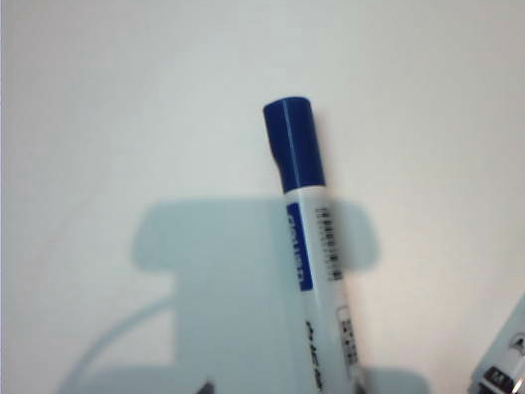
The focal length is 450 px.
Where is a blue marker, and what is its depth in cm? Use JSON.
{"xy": [288, 114], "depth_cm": 14.9}
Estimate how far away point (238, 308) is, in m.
0.157
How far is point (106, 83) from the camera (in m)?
0.170
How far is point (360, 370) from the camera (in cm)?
14.8
